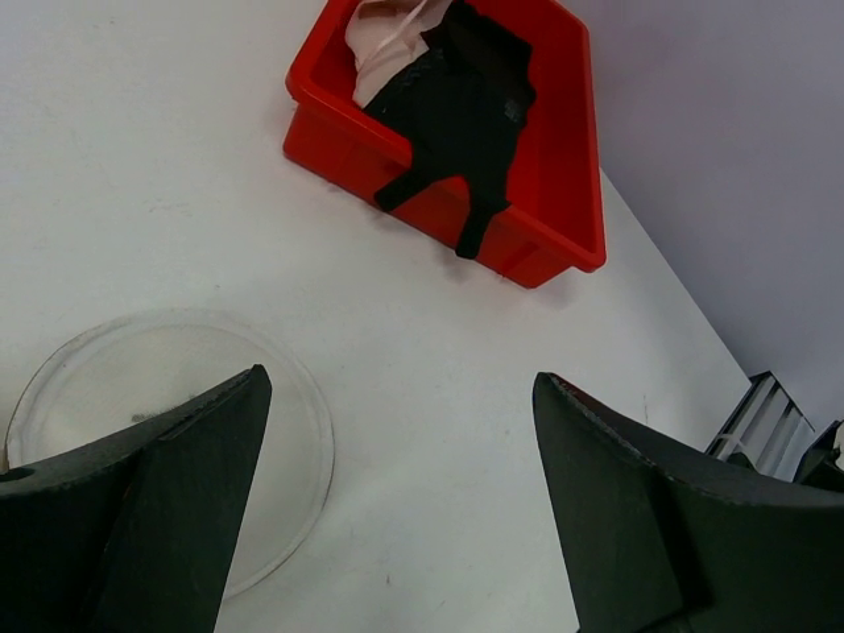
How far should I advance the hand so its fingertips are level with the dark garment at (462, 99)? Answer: About 40.6 centimeters.
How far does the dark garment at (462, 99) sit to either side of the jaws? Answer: Right 4.2 centimeters.
